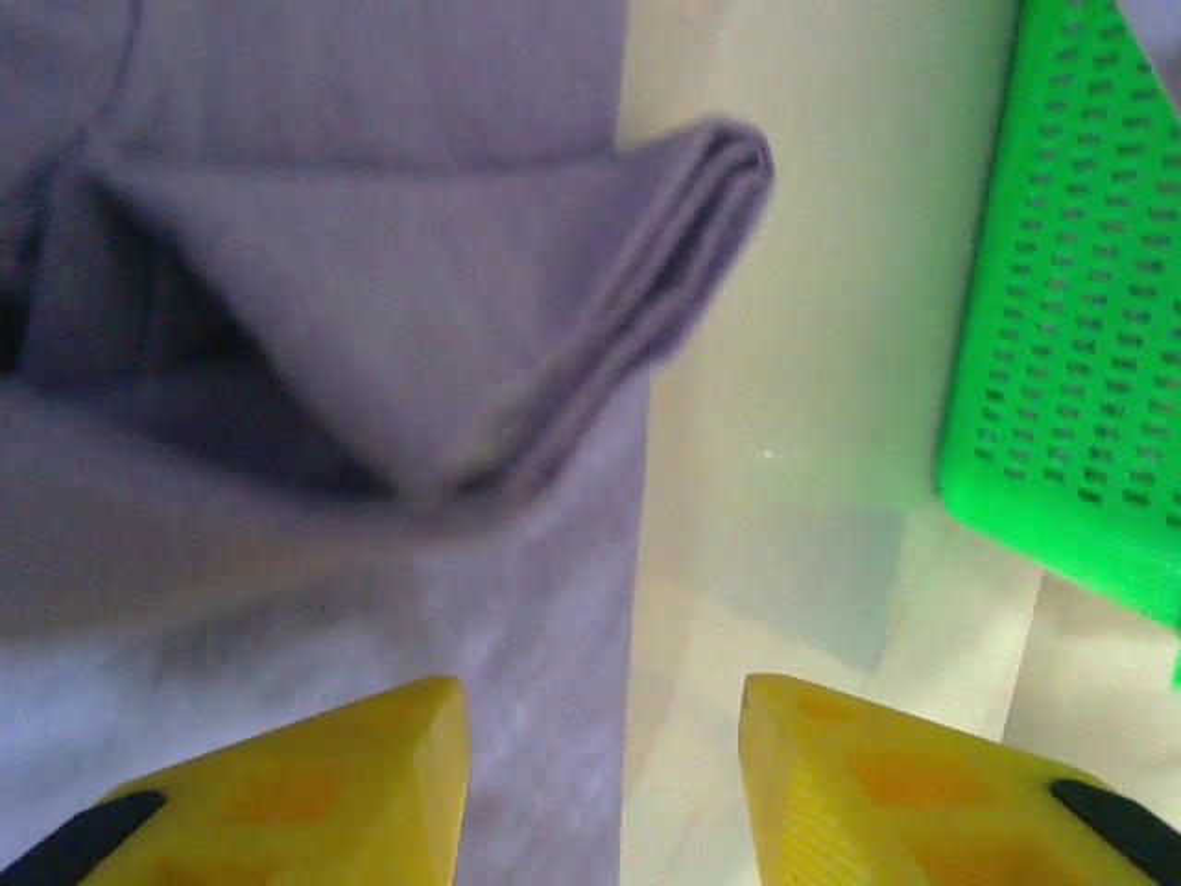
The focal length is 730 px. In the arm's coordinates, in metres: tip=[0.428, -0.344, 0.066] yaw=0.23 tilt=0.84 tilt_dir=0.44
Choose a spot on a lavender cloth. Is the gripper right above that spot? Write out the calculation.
Lavender cloth: at (345, 287)
Where the gripper would land: (425, 609)
Gap right in the image ≈ -0.014 m
Gap up in the image ≈ 0.054 m
Image right, in the arm's axes = (cos(yaw), sin(yaw)) = (cos(0.23), sin(0.23)) = (0.974, 0.228)
Image up, in the arm's axes = (-sin(yaw), cos(yaw)) = (-0.228, 0.974)
Move = gap right × image right + gap up × image up = -0.014 × (0.974, 0.228) + 0.054 × (-0.228, 0.974) = (-0.026, 0.049) m
Target = tip + move = (0.428, -0.344) + (-0.026, 0.049) = (0.402, -0.295) m
Length of the move = √((-0.026)² + 0.049²) = 0.055 m
Lined up (within 0.02 m)? 0.055 ≥ 0.02, so no
